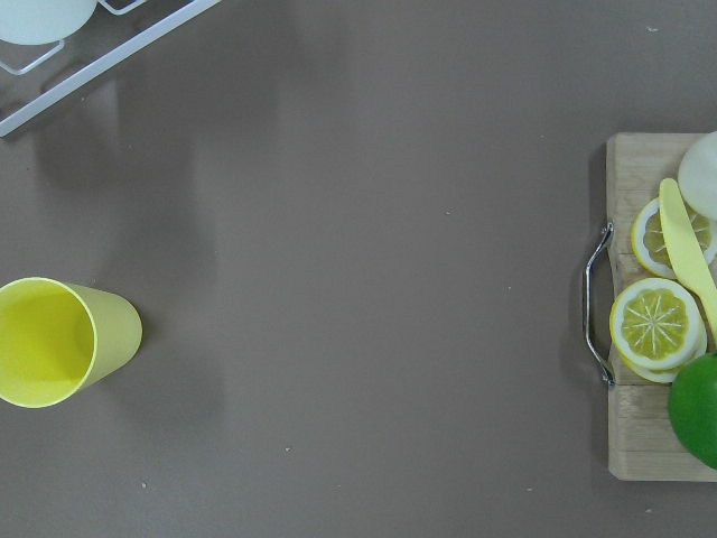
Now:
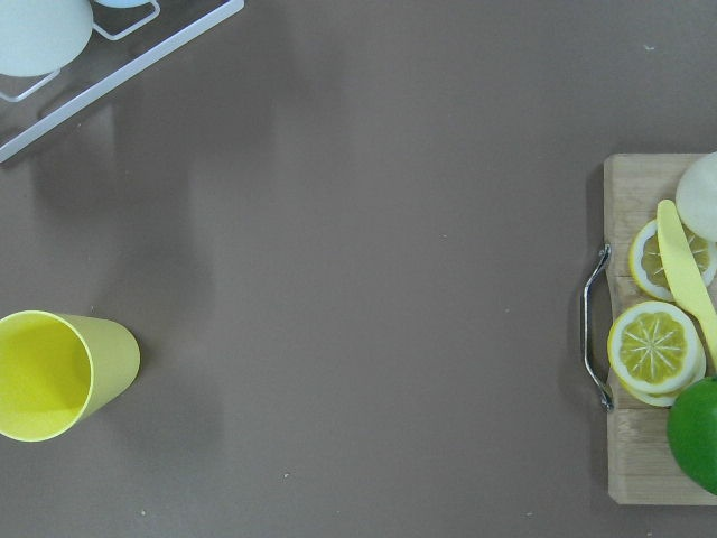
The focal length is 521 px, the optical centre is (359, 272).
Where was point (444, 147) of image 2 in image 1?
[448, 124]
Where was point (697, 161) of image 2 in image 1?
[699, 141]
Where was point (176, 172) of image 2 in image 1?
[180, 146]
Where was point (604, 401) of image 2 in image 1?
[605, 378]
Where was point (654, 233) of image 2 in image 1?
[657, 211]
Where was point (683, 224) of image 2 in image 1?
[685, 202]
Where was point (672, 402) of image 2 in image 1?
[673, 379]
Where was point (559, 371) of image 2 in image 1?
[560, 348]
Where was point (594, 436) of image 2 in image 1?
[594, 413]
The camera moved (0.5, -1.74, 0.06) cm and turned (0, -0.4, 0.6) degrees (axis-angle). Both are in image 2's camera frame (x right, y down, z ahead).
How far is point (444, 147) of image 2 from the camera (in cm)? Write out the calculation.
Same point in image 1: (448, 124)
Lens distortion: small
Without the rotation = (448, 124) rotated by (0, 0.4, -0.6) degrees = (450, 123)
Shift in y = 123 - 147 = -24 px
Pixels from centre = 123 - 272 = -149 px
Depth = (focal length · move down - pixels from centre · move ahead) / shift = (521 · (-1.74) - (-149) · 0.06) / (-24) = (-906.54 - (-8.94)) / (-24) = -897.6 / (-24) = 37.4 cm
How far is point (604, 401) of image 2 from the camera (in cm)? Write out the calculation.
Same point in image 1: (605, 378)
Lens distortion: small
Without the rotation = (605, 378) rotated by (0, 0.4, -0.6) degrees = (611, 376)
Shift in y = 376 - 401 = -25 px
Pixels from centre = 376 - 272 = 104 px
Depth = (focal length · move down - pixels from centre · move ahead) / shift = (521 · (-1.74) - 104 · 0.06) / (-25) = (-906.54 - 6.24) / (-25) = -912.78 / (-25) = 36.5 cm
